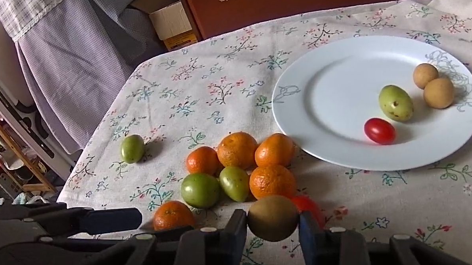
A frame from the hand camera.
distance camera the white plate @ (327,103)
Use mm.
281 millimeters from the camera.
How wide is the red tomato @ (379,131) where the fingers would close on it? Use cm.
Around 2.7 centimeters, I'd say.
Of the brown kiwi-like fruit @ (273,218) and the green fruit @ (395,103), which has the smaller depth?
It's the brown kiwi-like fruit.
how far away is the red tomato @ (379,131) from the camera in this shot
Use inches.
8.6 inches.
